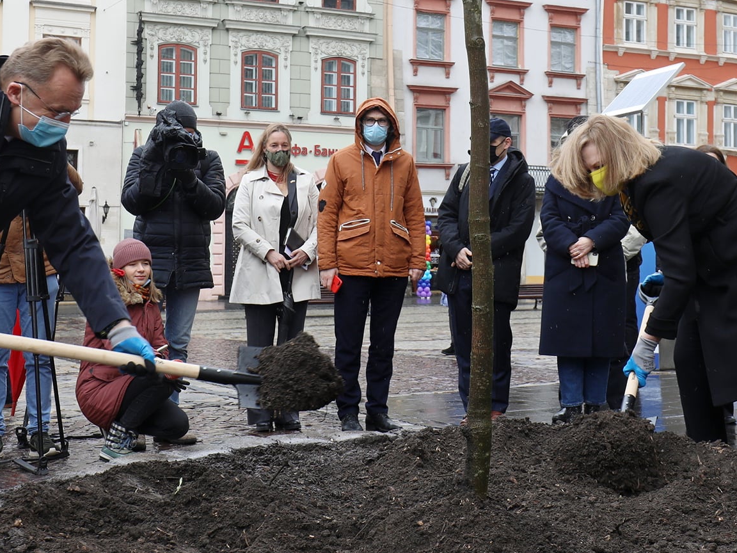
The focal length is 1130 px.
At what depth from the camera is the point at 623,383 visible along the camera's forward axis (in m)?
7.81

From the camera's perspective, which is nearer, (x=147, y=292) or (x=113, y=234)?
(x=147, y=292)

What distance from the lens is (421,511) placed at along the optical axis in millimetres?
3483

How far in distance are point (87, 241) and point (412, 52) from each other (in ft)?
98.0

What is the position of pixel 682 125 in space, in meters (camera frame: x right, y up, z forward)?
(10.47, 5.01, 37.17)

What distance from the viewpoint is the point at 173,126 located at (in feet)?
21.9

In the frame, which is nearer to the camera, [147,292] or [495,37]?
[147,292]

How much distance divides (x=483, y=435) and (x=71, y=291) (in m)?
1.61

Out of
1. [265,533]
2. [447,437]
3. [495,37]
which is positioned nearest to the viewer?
[265,533]

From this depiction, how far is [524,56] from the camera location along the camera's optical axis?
114 ft

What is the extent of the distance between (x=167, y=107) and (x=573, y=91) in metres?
29.8

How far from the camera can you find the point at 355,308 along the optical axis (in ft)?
22.6

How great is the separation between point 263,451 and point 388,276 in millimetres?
2501

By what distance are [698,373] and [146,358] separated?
2.56 m

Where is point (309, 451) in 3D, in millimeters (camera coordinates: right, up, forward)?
(-243, -718, 4664)

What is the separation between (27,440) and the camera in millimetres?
6491

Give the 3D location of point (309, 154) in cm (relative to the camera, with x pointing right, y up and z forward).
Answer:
(-167, 345, 3182)

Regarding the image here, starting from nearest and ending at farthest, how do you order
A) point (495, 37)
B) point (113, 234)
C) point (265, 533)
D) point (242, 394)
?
point (265, 533) → point (242, 394) → point (113, 234) → point (495, 37)

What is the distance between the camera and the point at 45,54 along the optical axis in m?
3.79

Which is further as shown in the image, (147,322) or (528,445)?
(147,322)

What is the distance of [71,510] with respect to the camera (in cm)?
367

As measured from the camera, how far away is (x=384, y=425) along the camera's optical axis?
673cm

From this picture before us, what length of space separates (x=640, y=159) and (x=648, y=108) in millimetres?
33658
